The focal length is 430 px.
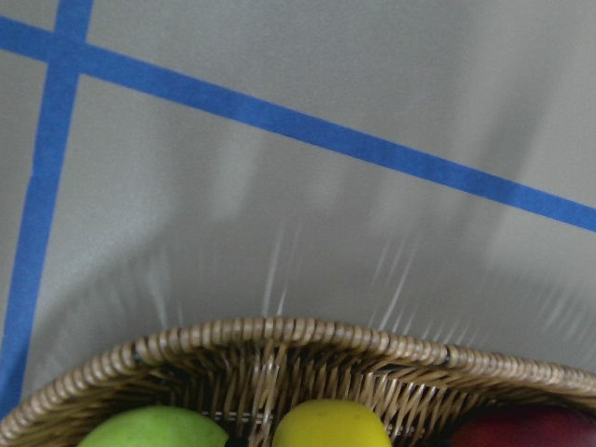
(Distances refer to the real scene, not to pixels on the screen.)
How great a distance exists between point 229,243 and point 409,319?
0.087 metres

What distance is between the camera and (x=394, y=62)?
0.158 meters

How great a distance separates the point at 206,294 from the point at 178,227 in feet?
0.098

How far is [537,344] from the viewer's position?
0.684ft

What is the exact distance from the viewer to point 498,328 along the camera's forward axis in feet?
0.663

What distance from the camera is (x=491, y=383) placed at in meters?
0.186

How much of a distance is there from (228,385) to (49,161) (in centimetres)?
11.0

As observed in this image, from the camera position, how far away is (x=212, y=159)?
0.158m

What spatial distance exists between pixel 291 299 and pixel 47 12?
0.133m

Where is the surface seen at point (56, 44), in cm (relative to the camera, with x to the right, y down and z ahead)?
(-7.8, -5.8, 13.9)

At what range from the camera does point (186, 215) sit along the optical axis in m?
0.163

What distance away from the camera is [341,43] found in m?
0.153

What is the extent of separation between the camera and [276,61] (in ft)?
0.496

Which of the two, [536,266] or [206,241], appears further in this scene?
[536,266]

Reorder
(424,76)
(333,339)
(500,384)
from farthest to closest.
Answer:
1. (500,384)
2. (424,76)
3. (333,339)

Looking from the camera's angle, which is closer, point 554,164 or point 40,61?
point 40,61

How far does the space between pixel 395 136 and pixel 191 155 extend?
77 millimetres

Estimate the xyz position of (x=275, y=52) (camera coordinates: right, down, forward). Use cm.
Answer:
(-0.8, -6.0, 15.0)

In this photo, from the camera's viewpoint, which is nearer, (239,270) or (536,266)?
(239,270)

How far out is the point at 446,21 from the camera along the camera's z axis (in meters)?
0.156

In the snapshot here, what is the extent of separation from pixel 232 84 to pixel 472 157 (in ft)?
0.323

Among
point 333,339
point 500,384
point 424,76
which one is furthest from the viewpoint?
point 500,384

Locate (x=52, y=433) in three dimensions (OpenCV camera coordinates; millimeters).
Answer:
(-85, 73, 149)
